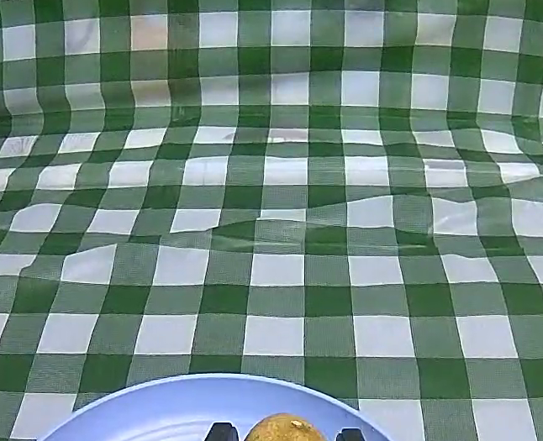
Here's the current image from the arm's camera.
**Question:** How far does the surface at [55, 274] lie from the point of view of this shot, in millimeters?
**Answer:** 400

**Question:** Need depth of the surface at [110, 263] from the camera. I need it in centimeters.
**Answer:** 40.6

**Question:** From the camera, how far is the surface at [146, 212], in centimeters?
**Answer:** 46.3

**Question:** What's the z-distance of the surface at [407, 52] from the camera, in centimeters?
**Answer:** 53.2

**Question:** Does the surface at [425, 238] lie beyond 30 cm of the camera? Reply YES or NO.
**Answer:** YES

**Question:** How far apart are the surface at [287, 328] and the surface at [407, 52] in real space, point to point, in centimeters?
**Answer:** 29.5

